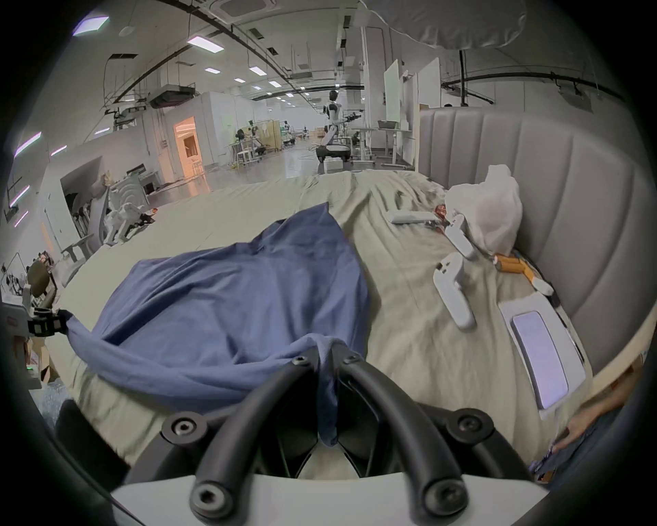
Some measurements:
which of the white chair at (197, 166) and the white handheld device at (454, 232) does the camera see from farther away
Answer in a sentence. In terms of distance to the camera, between the white chair at (197, 166) and the white handheld device at (454, 232) the larger belongs to the white chair.
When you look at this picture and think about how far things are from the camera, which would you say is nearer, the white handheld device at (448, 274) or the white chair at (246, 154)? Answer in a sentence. In the comparison between the white handheld device at (448, 274) and the white chair at (246, 154), the closer to the camera is the white handheld device.
